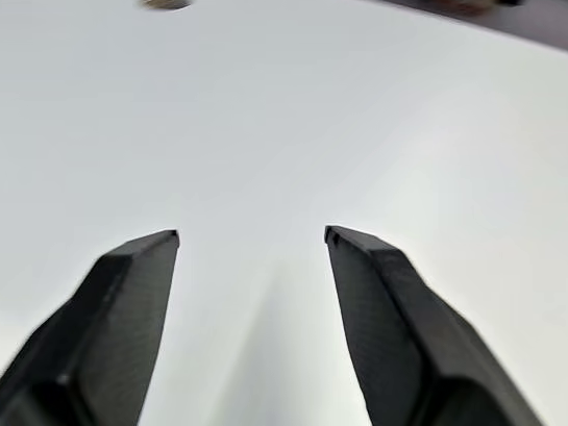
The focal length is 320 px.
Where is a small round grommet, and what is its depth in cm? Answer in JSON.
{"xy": [163, 0], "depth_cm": 34.1}
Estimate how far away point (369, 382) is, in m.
0.072
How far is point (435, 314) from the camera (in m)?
0.059
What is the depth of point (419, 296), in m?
0.062
